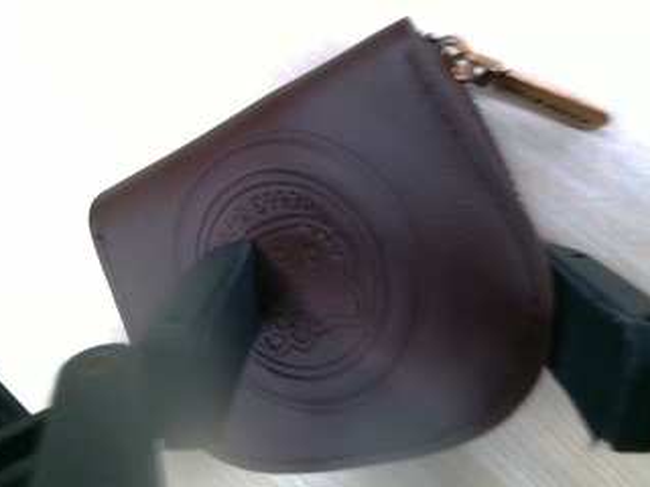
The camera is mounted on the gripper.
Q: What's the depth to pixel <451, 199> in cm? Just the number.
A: 8.1
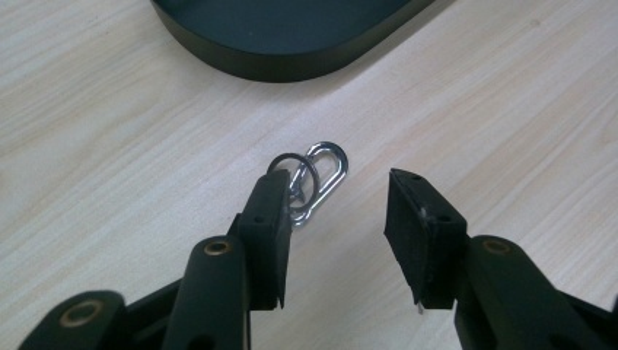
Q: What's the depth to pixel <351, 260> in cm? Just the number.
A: 16.2
